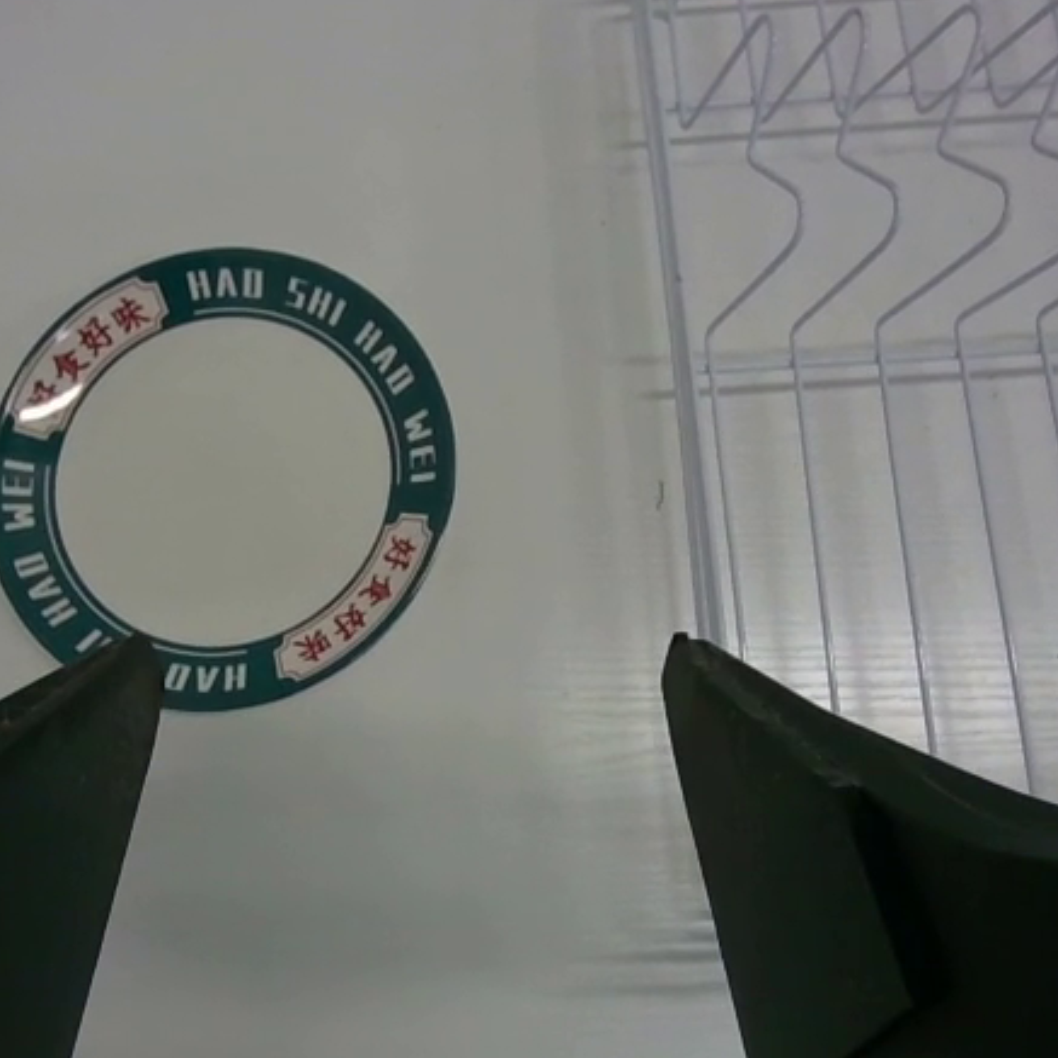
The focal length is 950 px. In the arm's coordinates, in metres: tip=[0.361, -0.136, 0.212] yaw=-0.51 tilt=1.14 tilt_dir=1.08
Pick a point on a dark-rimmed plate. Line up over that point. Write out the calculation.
Dark-rimmed plate: pixel (221, 478)
Spot straight below the gripper: (450, 742)
Gap right in the picture ~ -0.089 m
Gap up in the picture ~ 0.102 m
Picture right, in the arm's axes = (cos(yaw), sin(yaw)) = (cos(-0.51), sin(-0.51)) = (0.873, -0.488)
Picture up, in the arm's axes = (-sin(yaw), cos(yaw)) = (0.488, 0.873)
Move = gap right * picture right + gap up * picture up = -0.089 * (0.873, -0.488) + 0.102 * (0.488, 0.873) = (-0.028, 0.132) m
Goal = tip + move = (0.361, -0.136) + (-0.028, 0.132) = (0.333, -0.004) m
Distance to move = sqrt((-0.028)**2 + 0.132**2) = 0.135 m
Lined up to begin with (within 0.02 m)? 0.135 >= 0.02, so no
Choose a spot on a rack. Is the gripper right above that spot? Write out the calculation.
Rack: pixel (926, 376)
Spot straight below the gripper: (450, 742)
Gap right in the picture ~ 0.184 m
Gap up in the picture ~ 0.136 m
Picture right, in the arm's axes = (cos(yaw), sin(yaw)) = (cos(-0.51), sin(-0.51)) = (0.873, -0.488)
Picture up, in the arm's axes = (-sin(yaw), cos(yaw)) = (0.488, 0.873)
Move = gap right * picture right + gap up * picture up = 0.184 * (0.873, -0.488) + 0.136 * (0.488, 0.873) = (0.227, 0.029) m
Goal = tip + move = (0.361, -0.136) + (0.227, 0.029) = (0.588, -0.107) m
Distance to move = sqrt(0.227**2 + 0.029**2) = 0.229 m
Lined up (within 0.02 m)? 0.229 >= 0.02, so no
